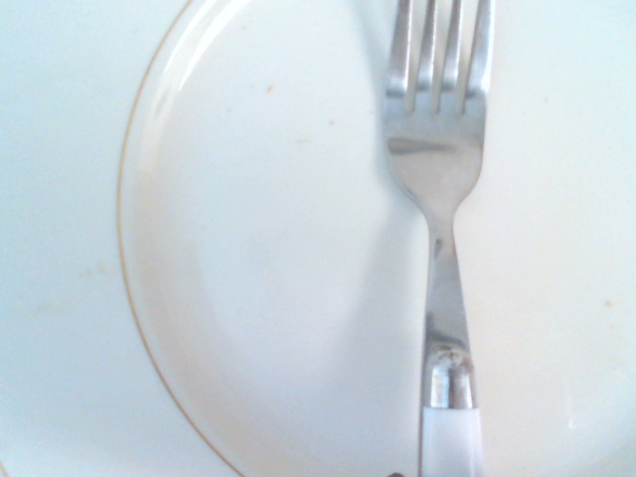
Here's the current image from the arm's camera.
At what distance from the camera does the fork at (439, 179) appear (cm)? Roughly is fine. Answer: Estimated at 16 cm.
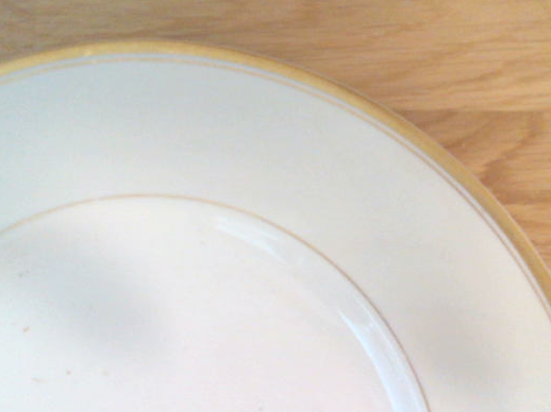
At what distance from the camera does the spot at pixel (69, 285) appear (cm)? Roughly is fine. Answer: Estimated at 20 cm.
